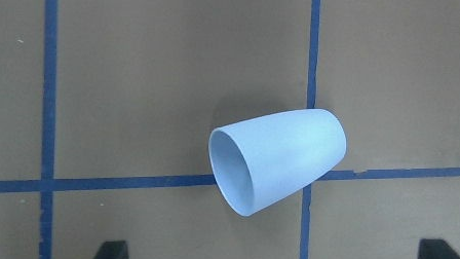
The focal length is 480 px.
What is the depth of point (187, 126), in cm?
42.9
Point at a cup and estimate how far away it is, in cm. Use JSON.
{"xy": [266, 157], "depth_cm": 36.9}
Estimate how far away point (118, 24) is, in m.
0.400
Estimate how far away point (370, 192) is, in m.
0.504
